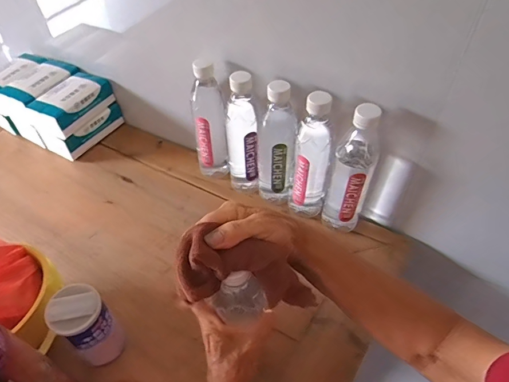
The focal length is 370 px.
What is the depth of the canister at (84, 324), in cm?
49.8
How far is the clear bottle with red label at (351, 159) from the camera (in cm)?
55.7
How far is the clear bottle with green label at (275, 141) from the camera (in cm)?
60.0
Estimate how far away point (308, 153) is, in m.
0.550
